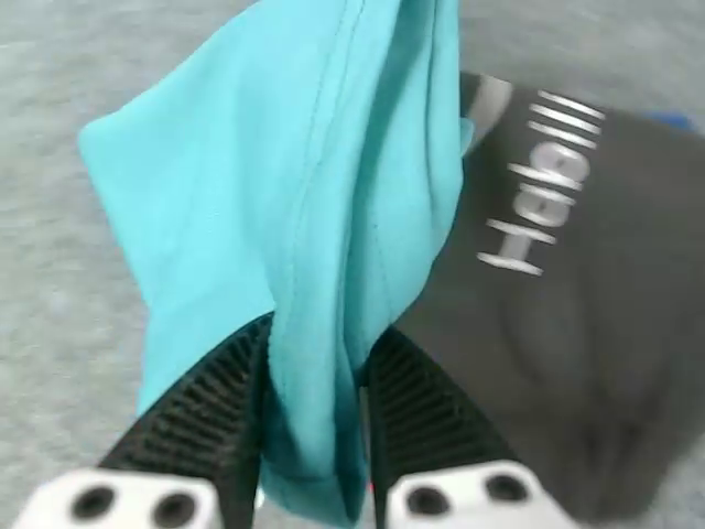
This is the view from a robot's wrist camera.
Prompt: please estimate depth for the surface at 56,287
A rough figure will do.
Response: 23cm.

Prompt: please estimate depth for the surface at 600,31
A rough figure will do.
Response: 22cm.

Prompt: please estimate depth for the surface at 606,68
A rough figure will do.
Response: 23cm.

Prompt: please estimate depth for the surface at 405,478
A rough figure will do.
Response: 8cm.

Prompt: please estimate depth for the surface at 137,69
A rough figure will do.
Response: 22cm.

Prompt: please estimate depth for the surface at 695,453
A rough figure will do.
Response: 25cm.

